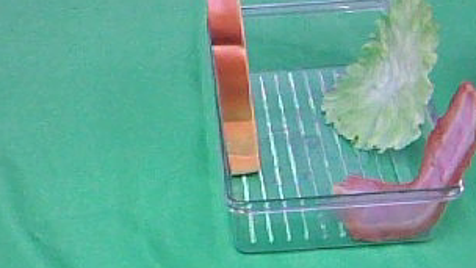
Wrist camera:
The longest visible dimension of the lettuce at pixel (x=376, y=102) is 3.5 in.
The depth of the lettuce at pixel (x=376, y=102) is 20.7 in.
